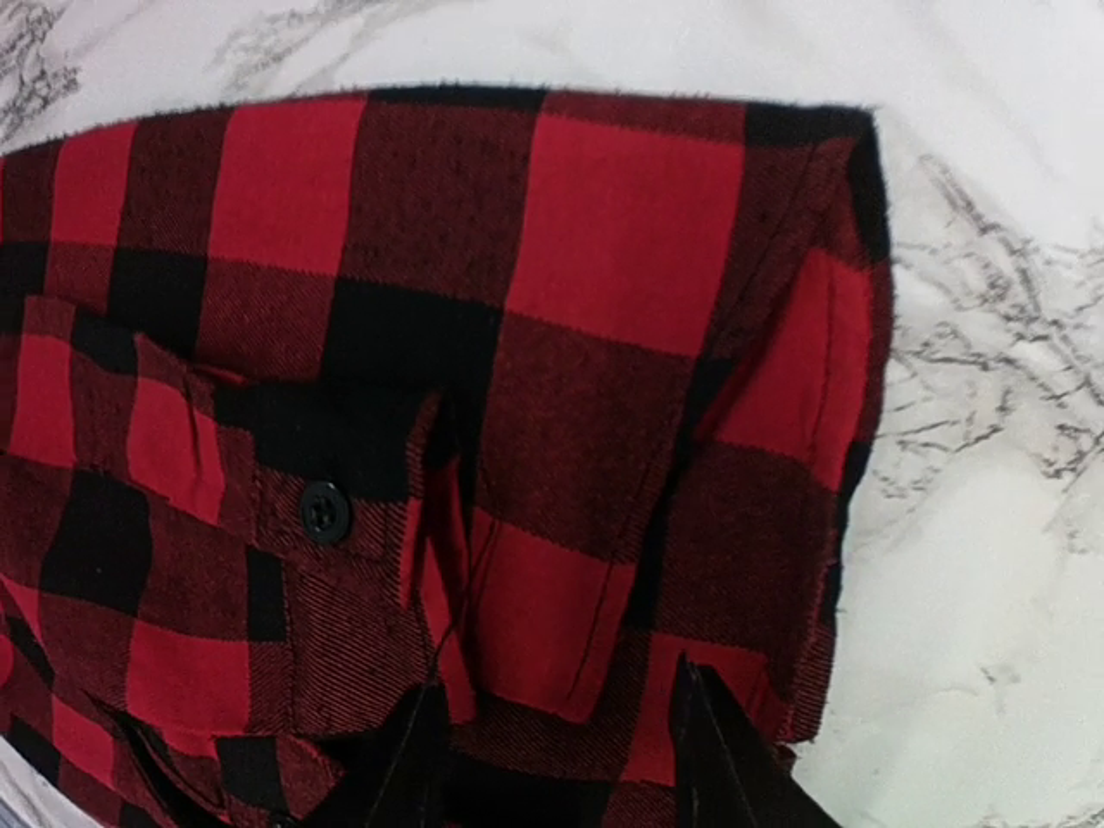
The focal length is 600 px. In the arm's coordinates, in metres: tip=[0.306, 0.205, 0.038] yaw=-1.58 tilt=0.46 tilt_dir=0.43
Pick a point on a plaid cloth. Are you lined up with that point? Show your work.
Plaid cloth: at (570, 332)
Spot straight below the gripper: (560, 670)
Gap right in the image ≈ 0.002 m
Gap up in the image ≈ 0.065 m
Image right, in the arm's axes = (cos(yaw), sin(yaw)) = (cos(-1.58), sin(-1.58)) = (-0.009, -1.000)
Image up, in the arm's axes = (-sin(yaw), cos(yaw)) = (1.000, -0.009)
Move = gap right · image right + gap up · image up = 0.002 · (-0.009, -1.000) + 0.065 · (1.000, -0.009) = (0.065, -0.003) m
New position = tip + move = (0.306, 0.205) + (0.065, -0.003) = (0.371, 0.202) m
Length of the move = √(0.065² + (-0.003)²) = 0.065 m
Lined up (within 0.02 m)? 0.065 ≥ 0.02, so no
